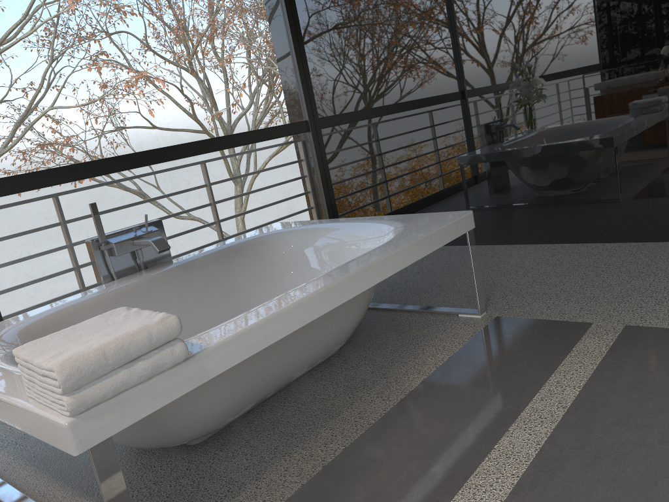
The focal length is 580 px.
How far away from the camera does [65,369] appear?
126 cm

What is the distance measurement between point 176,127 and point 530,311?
151 inches

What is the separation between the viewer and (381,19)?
4.02 metres

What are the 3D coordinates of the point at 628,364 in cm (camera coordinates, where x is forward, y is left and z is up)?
(203, -103, -42)

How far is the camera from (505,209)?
3.84 metres

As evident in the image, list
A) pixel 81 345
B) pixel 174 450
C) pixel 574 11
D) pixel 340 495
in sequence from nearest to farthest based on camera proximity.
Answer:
pixel 81 345 → pixel 340 495 → pixel 174 450 → pixel 574 11

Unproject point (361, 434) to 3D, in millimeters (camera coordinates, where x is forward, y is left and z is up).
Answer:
(1935, -91, -631)

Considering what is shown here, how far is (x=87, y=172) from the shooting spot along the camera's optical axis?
3.27 meters

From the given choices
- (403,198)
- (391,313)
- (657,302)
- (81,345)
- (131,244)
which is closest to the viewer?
(81,345)

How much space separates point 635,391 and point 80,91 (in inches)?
178

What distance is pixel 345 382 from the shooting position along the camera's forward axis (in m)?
2.35

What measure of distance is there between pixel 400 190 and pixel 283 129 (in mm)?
1010

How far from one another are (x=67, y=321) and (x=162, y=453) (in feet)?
2.36

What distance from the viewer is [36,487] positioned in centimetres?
202

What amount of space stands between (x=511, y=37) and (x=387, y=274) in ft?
6.88

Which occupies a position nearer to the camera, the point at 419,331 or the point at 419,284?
the point at 419,331

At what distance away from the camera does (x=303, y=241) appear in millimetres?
3124

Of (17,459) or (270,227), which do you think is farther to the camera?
(270,227)

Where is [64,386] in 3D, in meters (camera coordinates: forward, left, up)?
(1.25, 0.58, -0.31)

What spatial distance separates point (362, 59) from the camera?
4.21 meters

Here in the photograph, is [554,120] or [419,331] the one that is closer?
[419,331]

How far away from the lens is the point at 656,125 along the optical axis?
314 cm

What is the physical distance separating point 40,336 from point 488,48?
296 cm
